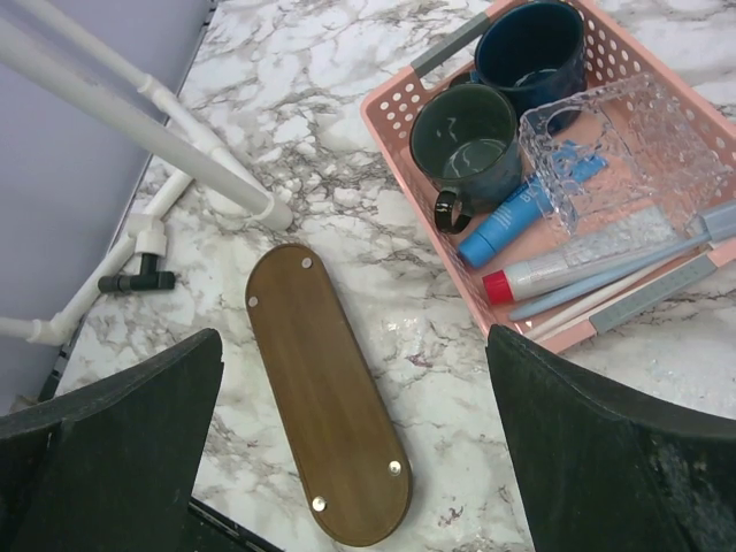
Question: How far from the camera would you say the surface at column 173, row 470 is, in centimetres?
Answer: ~11.1 cm

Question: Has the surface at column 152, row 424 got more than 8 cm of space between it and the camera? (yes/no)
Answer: yes

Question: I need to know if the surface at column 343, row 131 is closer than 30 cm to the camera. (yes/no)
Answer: no

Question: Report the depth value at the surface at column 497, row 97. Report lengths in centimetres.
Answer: ~36.6 cm

